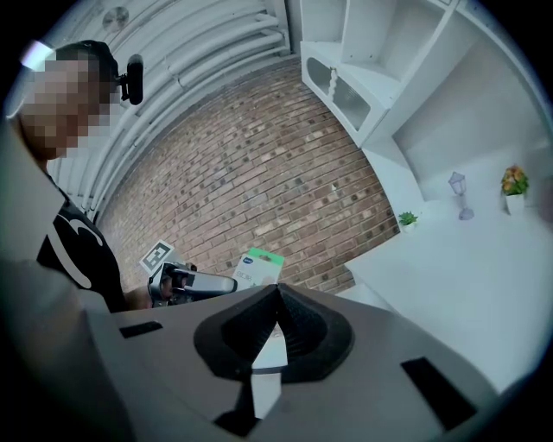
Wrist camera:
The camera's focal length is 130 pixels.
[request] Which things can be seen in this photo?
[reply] The photo shows a person with a blurred face, a handheld device, a green and white package, white shelving, potted plants, a small ornament, white pipes and a brick-patterned surface.
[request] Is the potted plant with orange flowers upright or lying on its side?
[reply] It is upright.
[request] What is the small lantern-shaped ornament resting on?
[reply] The lantern-shaped ornament is resting on a white surface on the right side of the room.
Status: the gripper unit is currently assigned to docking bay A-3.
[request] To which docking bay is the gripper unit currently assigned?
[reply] The gripper unit is currently assigned to docking bay A-3.
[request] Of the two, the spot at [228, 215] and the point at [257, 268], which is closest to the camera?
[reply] Should be the point at [257, 268].
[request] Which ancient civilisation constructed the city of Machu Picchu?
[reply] Machu Picchu was constructed by the Inca civilisation in the fifteenth century.
